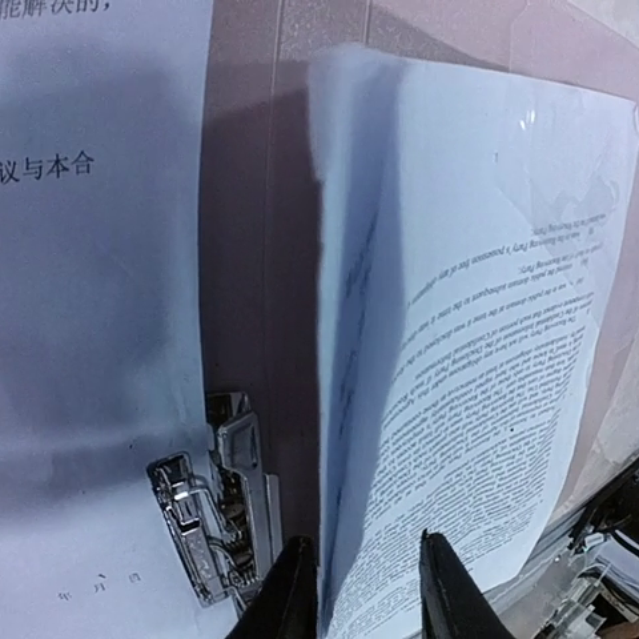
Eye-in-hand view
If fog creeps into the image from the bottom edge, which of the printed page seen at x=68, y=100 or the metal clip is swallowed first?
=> the metal clip
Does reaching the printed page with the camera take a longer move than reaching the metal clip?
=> no
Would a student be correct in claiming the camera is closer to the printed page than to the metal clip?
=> yes
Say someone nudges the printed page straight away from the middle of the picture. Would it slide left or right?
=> left
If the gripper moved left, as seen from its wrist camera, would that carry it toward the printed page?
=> yes
